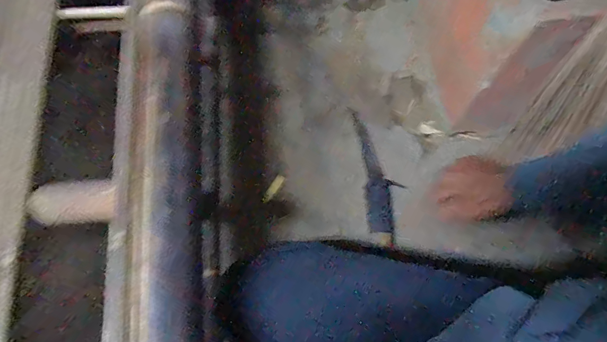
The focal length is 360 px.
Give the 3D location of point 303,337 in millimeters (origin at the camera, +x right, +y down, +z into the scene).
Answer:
(0, 189, 407)

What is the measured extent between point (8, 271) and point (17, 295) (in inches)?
0.90

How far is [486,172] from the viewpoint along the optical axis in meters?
0.473

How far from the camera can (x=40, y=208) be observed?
345mm

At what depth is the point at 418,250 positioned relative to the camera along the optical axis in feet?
2.076

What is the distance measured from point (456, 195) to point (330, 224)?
24.0cm

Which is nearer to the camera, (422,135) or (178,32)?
(178,32)

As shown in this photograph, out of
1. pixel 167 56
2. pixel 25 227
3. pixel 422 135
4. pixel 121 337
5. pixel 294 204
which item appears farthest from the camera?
pixel 422 135

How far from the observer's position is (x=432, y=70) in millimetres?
757

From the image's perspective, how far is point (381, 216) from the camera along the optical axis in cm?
66.7

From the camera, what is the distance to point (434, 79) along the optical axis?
75.2 centimetres

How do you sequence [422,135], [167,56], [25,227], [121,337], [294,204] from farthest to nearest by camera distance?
[422,135], [294,204], [167,56], [25,227], [121,337]

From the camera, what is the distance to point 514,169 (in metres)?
0.460

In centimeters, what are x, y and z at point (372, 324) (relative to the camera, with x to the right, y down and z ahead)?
(8.3, 18.6, 43.3)

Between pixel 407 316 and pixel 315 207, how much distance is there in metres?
0.278

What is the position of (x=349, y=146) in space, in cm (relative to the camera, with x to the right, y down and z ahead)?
(9.4, -4.9, 72.2)

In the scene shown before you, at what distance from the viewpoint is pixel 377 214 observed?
66.9cm

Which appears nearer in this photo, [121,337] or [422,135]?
[121,337]

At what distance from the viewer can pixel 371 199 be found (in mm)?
684

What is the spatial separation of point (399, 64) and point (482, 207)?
0.409 m

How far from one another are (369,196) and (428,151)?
157mm

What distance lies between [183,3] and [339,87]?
406 mm

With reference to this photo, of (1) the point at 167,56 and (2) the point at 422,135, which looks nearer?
(1) the point at 167,56
